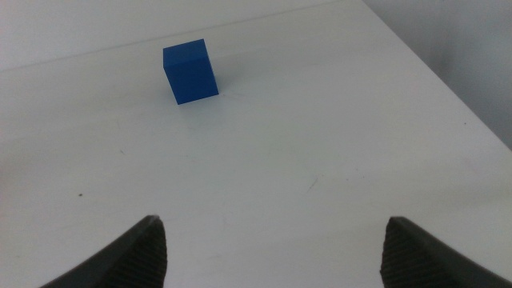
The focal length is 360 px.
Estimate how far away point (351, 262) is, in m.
0.24
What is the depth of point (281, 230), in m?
0.27
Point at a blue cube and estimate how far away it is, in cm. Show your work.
Position in the image: (187, 66)
Endpoints: (181, 44), (196, 99)
Size in pixels = √((196 − 181)² + (99 − 44)²) = 57 px
Real size ≈ 6.9 cm
Depth = focal length × real size / size in pixels = 360 × 6.9 / 57 = 43.6 cm
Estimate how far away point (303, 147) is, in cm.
33.7
